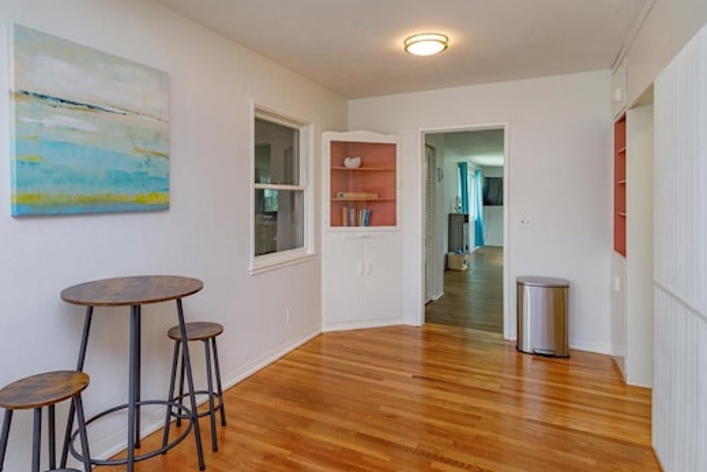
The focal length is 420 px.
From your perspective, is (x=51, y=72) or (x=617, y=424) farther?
(x=617, y=424)

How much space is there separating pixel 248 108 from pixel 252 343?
1881 mm

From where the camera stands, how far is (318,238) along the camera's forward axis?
14.4 ft

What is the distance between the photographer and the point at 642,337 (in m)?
3.28

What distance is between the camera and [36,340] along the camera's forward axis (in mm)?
1853

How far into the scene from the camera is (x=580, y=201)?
4093mm

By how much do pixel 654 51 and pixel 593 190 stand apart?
1.79 meters

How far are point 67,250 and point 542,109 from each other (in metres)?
4.09

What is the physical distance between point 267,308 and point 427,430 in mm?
1635

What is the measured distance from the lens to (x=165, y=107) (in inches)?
96.2

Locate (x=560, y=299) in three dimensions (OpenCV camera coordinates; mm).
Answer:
(1817, 554, 3911)

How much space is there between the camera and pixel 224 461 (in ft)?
7.29

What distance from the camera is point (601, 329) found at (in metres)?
4.08

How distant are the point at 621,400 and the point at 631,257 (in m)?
1.00

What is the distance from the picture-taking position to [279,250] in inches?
157

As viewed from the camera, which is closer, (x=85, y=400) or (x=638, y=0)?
(x=85, y=400)

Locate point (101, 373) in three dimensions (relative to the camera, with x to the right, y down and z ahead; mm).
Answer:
(-1338, 724, 2179)

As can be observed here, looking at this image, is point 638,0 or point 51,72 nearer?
point 51,72

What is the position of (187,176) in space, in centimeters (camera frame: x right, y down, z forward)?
(-109, -39, 268)

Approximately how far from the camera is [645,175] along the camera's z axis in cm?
314

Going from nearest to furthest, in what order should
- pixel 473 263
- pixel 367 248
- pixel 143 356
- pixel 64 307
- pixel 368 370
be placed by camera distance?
pixel 64 307
pixel 143 356
pixel 368 370
pixel 367 248
pixel 473 263

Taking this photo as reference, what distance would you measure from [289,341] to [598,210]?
309 centimetres

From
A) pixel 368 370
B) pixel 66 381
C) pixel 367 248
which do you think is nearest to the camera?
pixel 66 381
